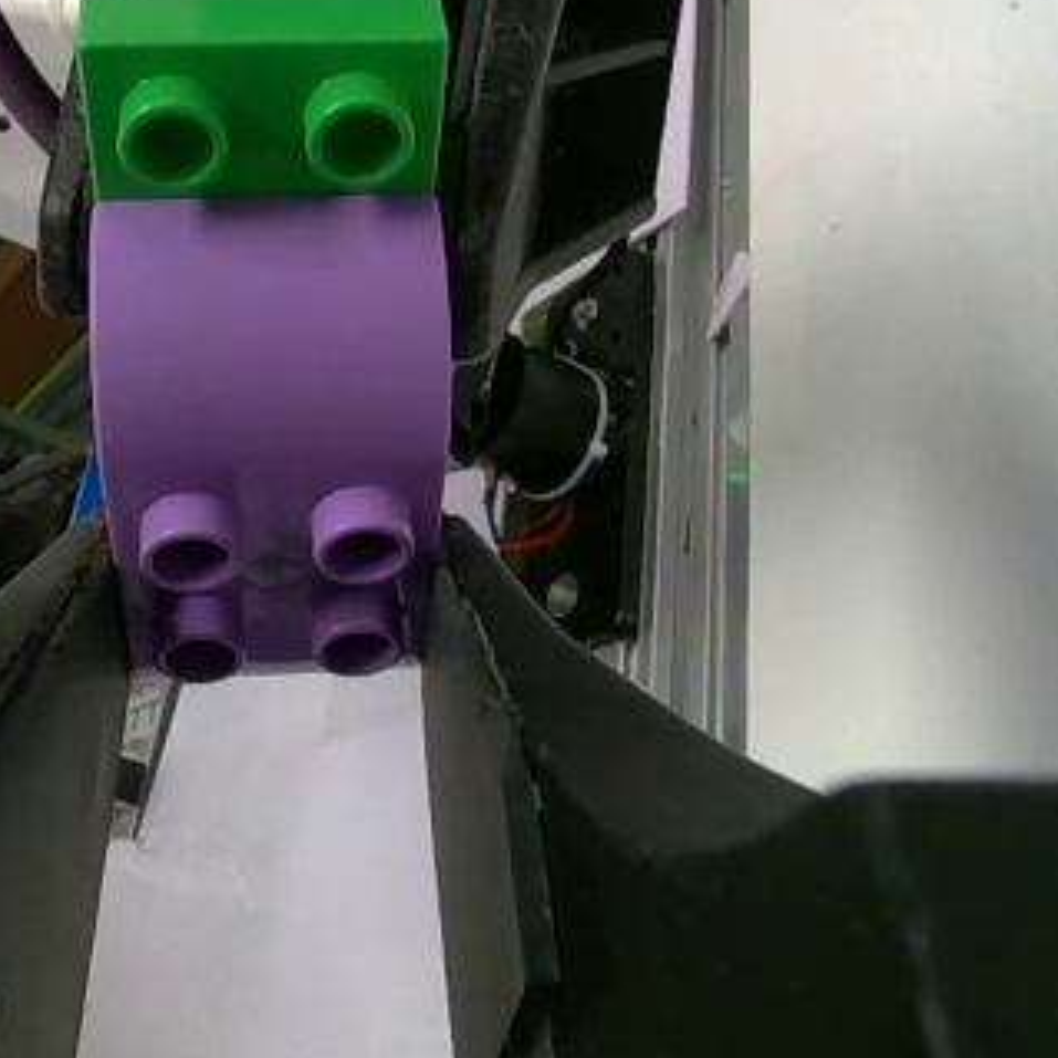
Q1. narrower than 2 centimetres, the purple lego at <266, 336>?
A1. No.

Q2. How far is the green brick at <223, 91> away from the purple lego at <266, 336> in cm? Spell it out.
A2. Two centimetres.

